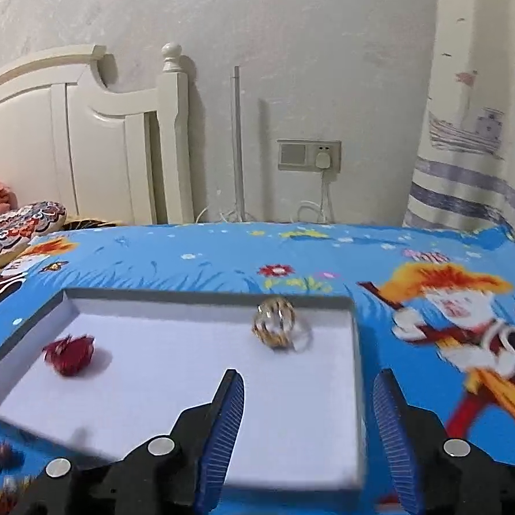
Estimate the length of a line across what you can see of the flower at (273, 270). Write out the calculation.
Actual size ~ 4.1 cm
Opposite edges: (258, 270), (294, 270)
Size in pixels = 294 - 258 = 36 px
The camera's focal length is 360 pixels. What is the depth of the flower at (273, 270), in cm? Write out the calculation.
Distance = focal length * actual size / size in pixels = 360 * 4.1 / 36 = 41.0 cm
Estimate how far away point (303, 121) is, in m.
0.89
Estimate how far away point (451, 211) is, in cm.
64.4
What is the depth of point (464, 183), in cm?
62.0
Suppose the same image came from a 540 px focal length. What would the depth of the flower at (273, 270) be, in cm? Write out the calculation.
Distance = focal length * actual size / size in pixels = 540 * 4.1 / 36 = 61.5 cm
